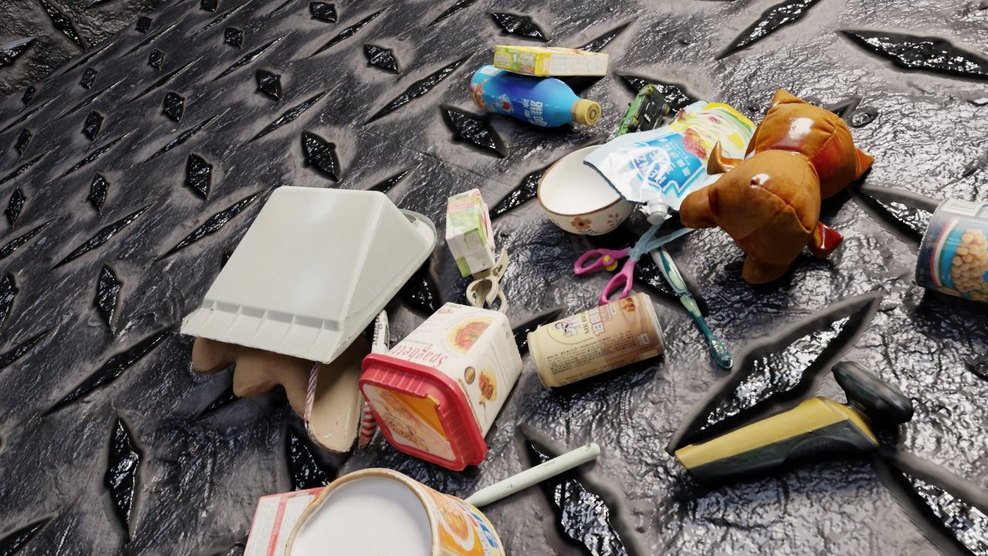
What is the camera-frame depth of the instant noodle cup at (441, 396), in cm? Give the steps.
Edge pixels: (447, 302), (447, 469)
Actual size across the view ≈ 15.4 cm
Size in pixels = 469 - 302 = 167 px
Focal length ≈ 710 px
Depth = focal length × actual size / size in pixels = 710 × 15.4 / 167 = 65.5 cm
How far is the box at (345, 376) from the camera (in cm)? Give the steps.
Edge pixels: (381, 310), (361, 447)
Actual size across the view ≈ 14.2 cm
Size in pixels = √((381 - 361)² + (447 - 310)²) = 138 px
Depth = focal length × actual size / size in pixels = 710 × 14.2 / 138 = 73.1 cm
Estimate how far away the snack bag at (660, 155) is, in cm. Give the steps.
Edge pixels: (620, 195), (732, 107)
Actual size across the view ≈ 14.8 cm
Size in pixels = √((732 - 620)² + (195 - 107)²) = 142 px
Depth = focal length × actual size / size in pixels = 710 × 14.8 / 142 = 74.0 cm
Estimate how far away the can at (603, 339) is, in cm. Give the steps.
Edge pixels: (534, 362), (658, 321)
Actual size across the view ≈ 12.0 cm
Size in pixels = √((658 - 534)² + (362 - 321)²) = 131 px
Depth = focal length × actual size / size in pixels = 710 × 12.0 / 131 = 65.0 cm
